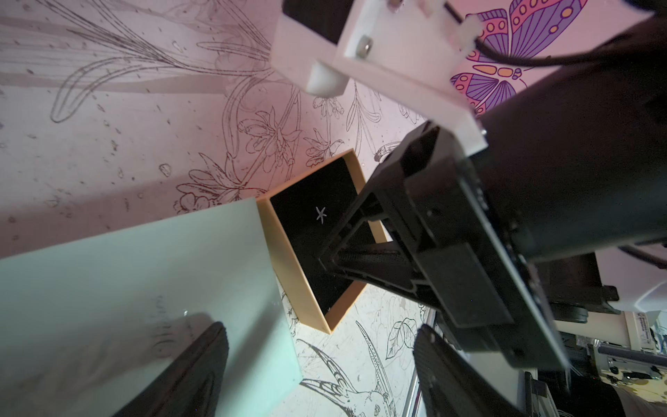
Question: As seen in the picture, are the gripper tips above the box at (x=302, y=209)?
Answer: no

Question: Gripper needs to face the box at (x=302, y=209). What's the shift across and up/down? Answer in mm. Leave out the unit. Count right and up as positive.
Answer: [-13, +15]

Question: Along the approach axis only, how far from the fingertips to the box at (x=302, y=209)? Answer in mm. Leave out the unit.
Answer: 76

